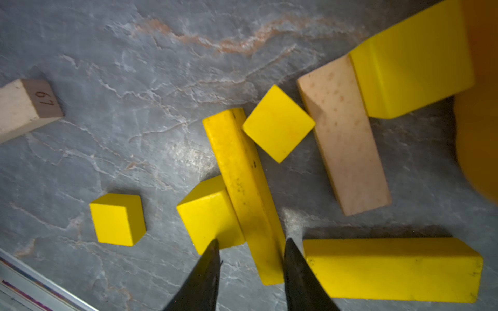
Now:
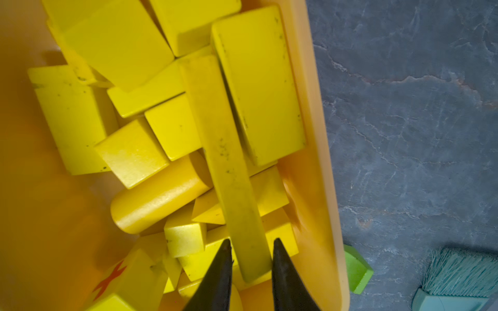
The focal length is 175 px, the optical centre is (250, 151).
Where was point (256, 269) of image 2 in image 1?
moved
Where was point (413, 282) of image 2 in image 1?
out of view
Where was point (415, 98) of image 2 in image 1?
out of view
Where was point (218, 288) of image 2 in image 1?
on the gripper
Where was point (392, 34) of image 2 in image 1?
out of view
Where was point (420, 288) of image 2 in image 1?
out of view
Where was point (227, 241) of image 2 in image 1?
on the gripper
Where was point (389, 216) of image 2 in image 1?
out of view
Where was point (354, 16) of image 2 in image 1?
out of view
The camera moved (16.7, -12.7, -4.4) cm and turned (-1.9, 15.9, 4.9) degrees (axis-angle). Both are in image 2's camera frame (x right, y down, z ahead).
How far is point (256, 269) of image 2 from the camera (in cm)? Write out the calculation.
Same point in image 1: it moved, so can't triangulate
Depth: about 7.7 cm
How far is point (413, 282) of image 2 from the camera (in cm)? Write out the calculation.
Same point in image 1: out of view, so can't triangulate
Depth: about 22.1 cm
